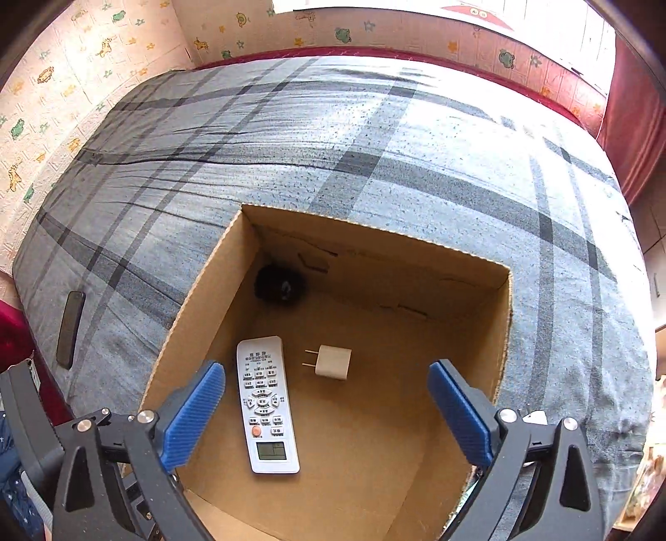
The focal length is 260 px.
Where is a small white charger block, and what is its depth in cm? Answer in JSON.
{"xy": [331, 359], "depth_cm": 22.2}
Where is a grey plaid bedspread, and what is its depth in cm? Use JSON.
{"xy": [431, 152], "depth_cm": 35.3}
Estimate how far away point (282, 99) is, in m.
0.481
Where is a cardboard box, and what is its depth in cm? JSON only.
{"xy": [385, 470], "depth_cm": 19.3}
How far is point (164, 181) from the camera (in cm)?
41.7
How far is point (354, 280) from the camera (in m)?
0.239
